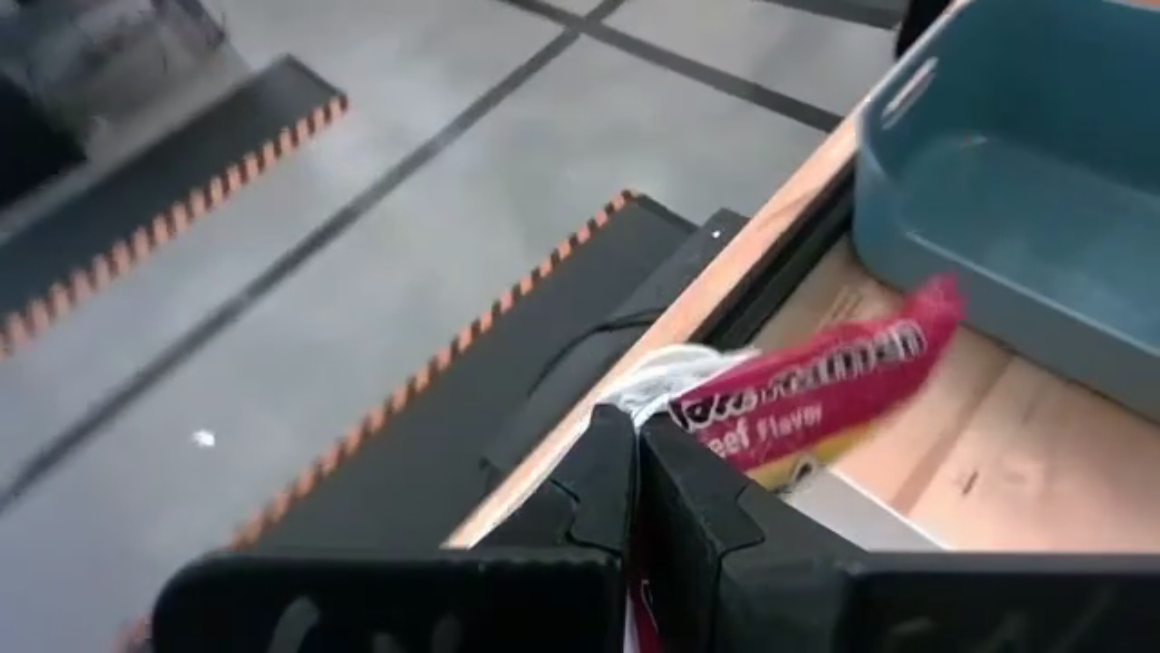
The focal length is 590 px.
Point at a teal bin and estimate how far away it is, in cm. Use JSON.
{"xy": [1008, 191], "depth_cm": 30.4}
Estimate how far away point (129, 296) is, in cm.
161.1
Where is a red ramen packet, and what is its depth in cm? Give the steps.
Position in the image: (780, 414)
Endpoints: (809, 342), (858, 439)
Size in the image = √((858 − 809)² + (439 − 342)²) = 109 px
Real size ≈ 2.3 cm
Distance from the camera = focal length × real size ÷ size in the image = 590 × 2.3 ÷ 109 = 12.4 cm
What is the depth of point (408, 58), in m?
2.02
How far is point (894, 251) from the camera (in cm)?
26.4
